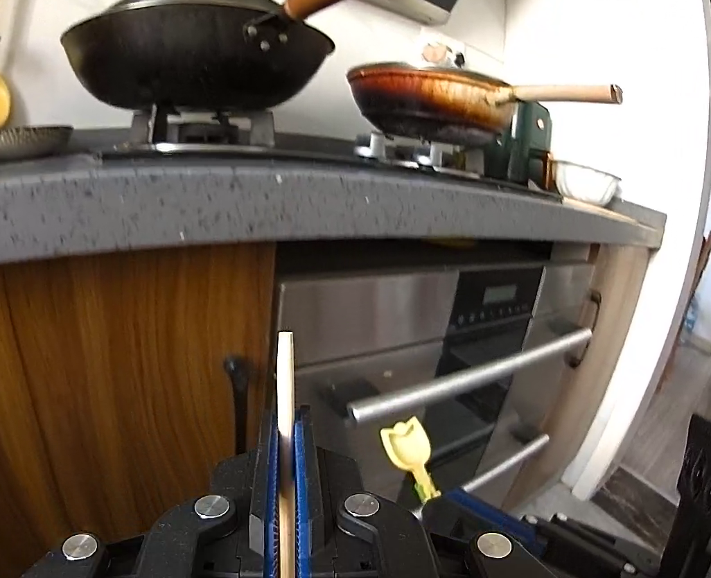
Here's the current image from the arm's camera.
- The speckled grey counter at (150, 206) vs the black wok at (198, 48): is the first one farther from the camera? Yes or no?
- No
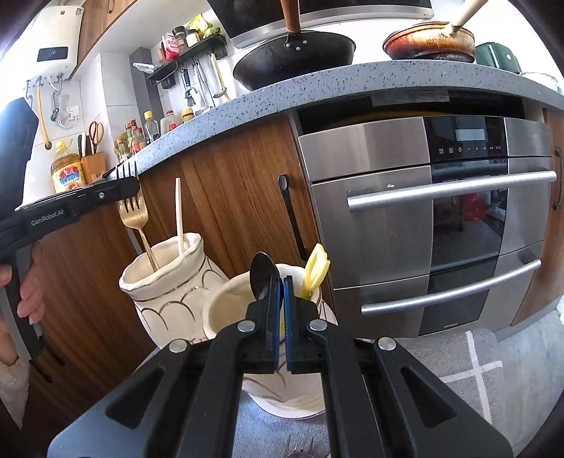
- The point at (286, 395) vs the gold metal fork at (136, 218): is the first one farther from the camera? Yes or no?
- No
